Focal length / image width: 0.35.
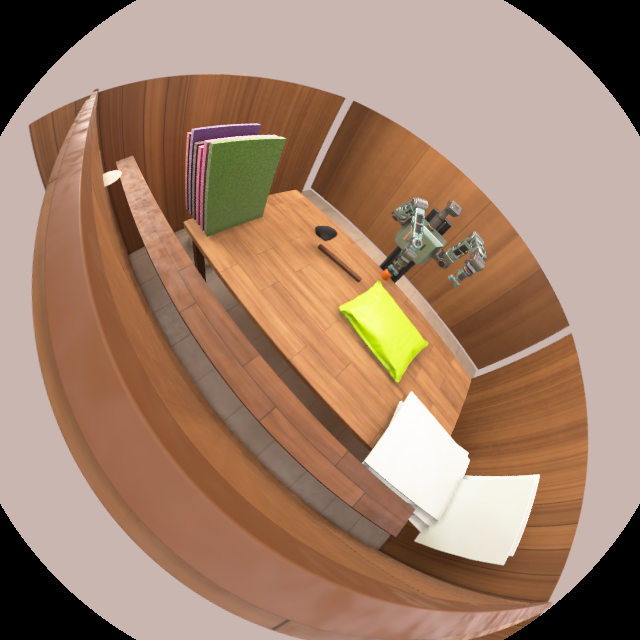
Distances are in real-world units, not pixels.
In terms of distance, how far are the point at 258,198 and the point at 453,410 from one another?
177.7 centimetres

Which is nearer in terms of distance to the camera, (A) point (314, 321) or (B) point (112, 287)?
(B) point (112, 287)

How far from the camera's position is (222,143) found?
0.649m

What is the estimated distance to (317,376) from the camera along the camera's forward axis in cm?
96.9

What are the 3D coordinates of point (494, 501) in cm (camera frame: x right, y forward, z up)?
(85.9, 58.2, -89.4)

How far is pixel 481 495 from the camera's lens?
2.221 feet

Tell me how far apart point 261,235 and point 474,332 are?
281.9cm

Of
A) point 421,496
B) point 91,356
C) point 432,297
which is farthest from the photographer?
point 432,297

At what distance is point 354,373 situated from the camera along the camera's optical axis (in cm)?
104.5

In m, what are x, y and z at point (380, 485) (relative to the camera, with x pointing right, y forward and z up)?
(0.197, 0.566, -0.539)

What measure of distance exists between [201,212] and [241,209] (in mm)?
231

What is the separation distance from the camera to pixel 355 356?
3.576ft

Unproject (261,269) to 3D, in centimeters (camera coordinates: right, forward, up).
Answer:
(-30.5, 111.3, 26.3)

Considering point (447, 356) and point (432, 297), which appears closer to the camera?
point (447, 356)

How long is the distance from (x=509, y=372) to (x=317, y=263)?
2511 millimetres

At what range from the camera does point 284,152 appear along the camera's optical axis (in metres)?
1.972

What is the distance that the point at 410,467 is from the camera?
839 millimetres

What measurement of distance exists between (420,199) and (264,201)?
946mm

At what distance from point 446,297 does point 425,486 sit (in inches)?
93.60

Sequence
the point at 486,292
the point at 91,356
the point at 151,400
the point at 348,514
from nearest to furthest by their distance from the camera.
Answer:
the point at 91,356 → the point at 151,400 → the point at 348,514 → the point at 486,292

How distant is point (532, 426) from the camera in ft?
3.605

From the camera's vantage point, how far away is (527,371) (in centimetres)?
161.9

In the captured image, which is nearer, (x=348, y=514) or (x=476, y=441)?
(x=348, y=514)
